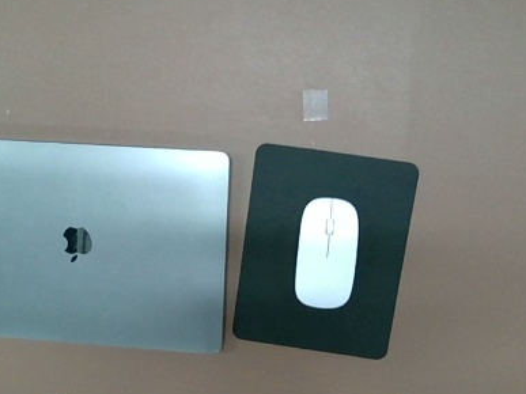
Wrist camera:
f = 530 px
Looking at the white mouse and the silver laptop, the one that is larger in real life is the silver laptop.
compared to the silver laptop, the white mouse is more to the right in this shot.
